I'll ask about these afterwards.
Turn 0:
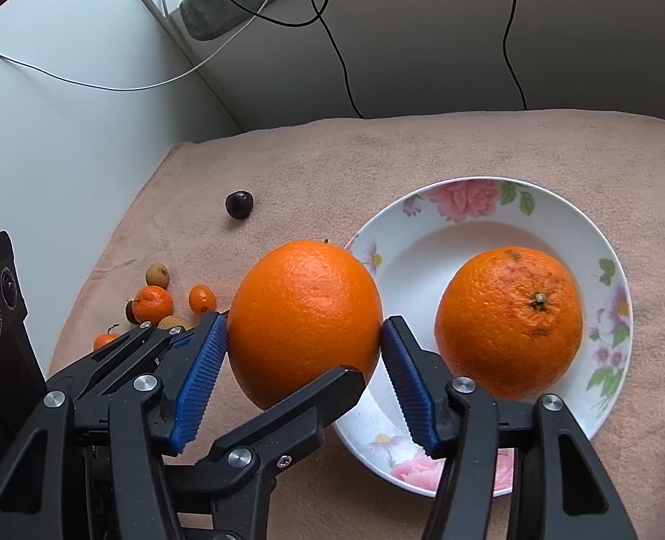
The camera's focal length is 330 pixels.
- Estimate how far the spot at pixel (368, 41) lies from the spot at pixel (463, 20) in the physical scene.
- approx 12.7 cm
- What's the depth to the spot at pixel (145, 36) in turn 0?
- The spot at pixel (145, 36) in turn 0 sits about 35.2 cm away.
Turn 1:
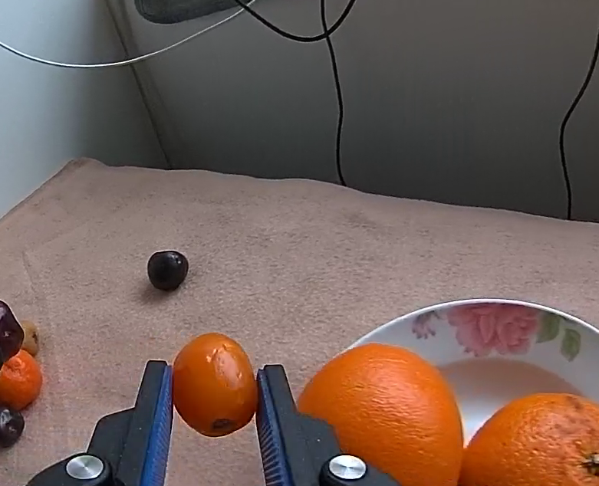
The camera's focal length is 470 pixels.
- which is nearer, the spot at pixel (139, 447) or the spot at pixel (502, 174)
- It's the spot at pixel (139, 447).
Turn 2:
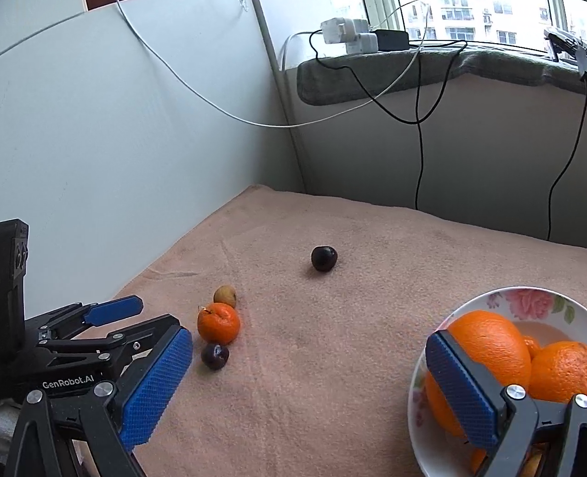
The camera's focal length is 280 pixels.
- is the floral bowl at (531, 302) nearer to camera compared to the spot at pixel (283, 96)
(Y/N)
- Y.
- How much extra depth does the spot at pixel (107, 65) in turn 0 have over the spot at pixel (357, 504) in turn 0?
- Depth difference is 16.7 cm.
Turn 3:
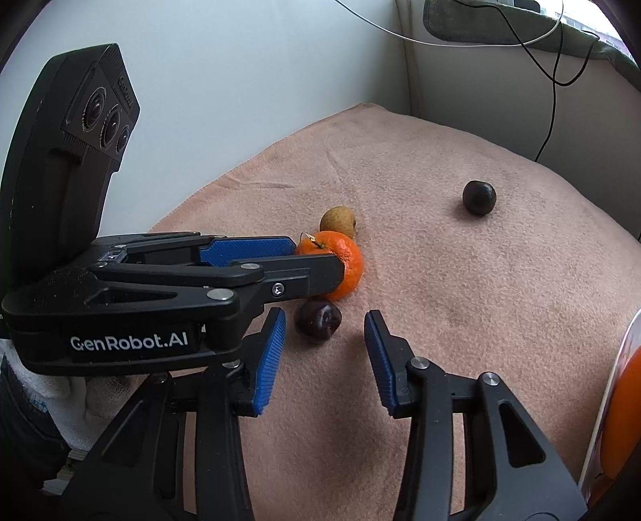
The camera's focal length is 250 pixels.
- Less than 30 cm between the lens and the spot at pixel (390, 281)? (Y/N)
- Y.
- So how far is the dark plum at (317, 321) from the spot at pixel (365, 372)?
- I'd say 3.6 cm.
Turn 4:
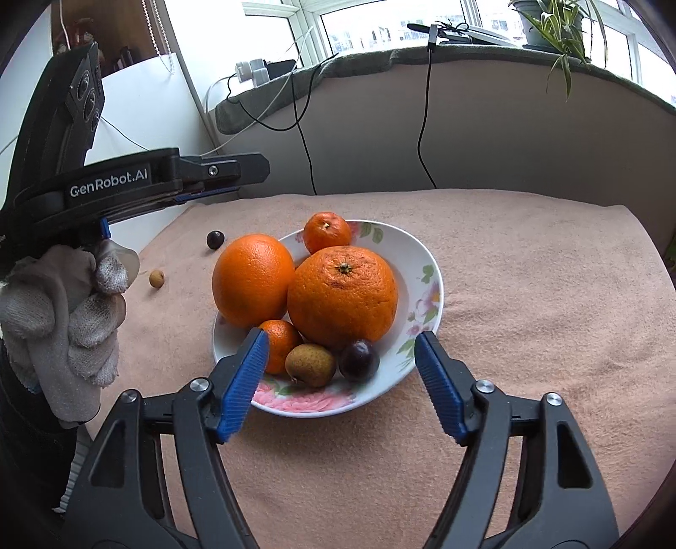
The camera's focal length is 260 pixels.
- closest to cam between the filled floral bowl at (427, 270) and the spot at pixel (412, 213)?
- The closer one is the filled floral bowl at (427, 270).
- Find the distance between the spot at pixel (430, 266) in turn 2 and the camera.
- 25.8 cm from the camera.
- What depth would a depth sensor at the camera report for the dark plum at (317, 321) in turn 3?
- Its depth is about 11.9 cm.
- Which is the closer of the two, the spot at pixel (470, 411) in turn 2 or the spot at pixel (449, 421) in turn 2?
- Pretty sure it's the spot at pixel (470, 411) in turn 2.
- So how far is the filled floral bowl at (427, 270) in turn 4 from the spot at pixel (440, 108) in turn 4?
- About 31.0 cm apart.
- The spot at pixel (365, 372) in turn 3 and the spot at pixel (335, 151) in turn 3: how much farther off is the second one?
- 13.9 cm, approximately.
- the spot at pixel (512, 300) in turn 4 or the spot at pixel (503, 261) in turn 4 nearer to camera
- The spot at pixel (512, 300) in turn 4 is nearer the lens.
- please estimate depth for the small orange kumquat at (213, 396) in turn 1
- Roughly 11.0 cm.
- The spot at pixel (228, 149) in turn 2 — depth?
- 45.4 cm.
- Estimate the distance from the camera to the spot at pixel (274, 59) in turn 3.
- I'd say 21.5 cm.
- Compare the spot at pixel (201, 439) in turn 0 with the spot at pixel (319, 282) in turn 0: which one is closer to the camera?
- The nearer one is the spot at pixel (319, 282) in turn 0.
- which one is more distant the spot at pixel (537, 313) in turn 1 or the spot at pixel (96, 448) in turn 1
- The spot at pixel (537, 313) in turn 1 is the farther one.
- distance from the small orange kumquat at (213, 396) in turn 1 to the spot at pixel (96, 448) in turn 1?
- Straight line: 3.4 cm.
